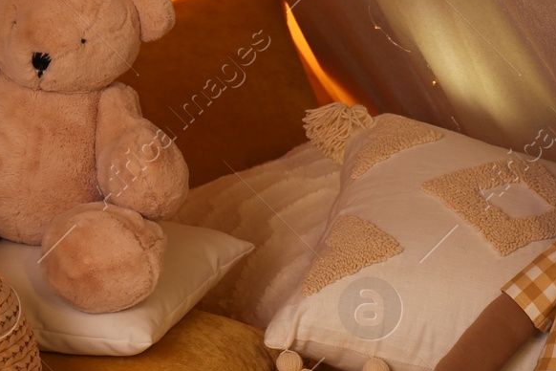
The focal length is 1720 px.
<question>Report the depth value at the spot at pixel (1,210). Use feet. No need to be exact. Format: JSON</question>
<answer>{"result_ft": 6}</answer>
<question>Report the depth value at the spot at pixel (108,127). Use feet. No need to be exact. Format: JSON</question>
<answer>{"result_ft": 6}</answer>
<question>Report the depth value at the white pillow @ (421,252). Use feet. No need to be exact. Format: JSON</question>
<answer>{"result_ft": 6}</answer>
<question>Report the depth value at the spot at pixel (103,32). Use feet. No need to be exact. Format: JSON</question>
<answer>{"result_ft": 6}</answer>
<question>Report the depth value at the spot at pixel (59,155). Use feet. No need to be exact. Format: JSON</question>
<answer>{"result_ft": 6}</answer>
